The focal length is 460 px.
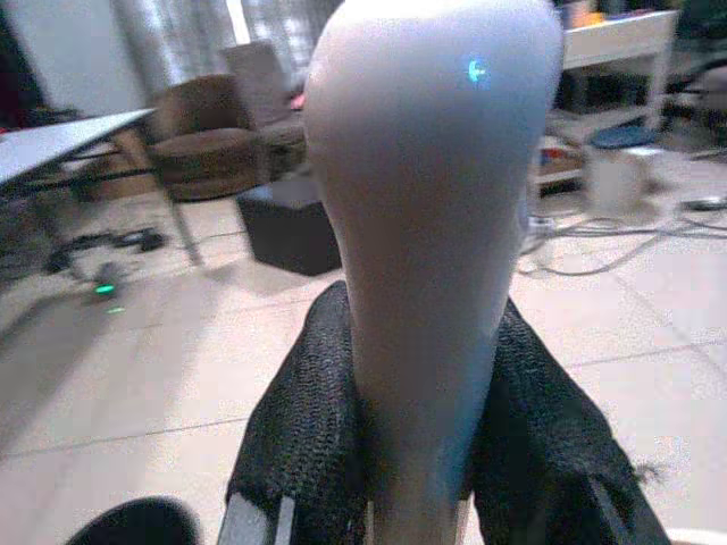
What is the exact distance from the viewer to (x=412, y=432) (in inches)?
2.43

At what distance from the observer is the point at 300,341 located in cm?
7.7

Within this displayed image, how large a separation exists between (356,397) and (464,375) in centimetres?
1.5

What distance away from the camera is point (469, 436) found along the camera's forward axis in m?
0.07

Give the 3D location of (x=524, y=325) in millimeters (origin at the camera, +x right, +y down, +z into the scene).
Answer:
(25, 8, 75)

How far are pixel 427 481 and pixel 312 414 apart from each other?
0.068ft

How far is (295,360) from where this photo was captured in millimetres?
71

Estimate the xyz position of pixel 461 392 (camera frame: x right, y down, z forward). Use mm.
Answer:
(12, 15, 60)

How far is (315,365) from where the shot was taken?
6.6cm

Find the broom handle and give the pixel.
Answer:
(432, 227)

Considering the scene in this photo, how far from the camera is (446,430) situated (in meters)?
0.06

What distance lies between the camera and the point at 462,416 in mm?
62

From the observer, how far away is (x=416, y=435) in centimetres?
6.2

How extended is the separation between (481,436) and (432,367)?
2.0 centimetres
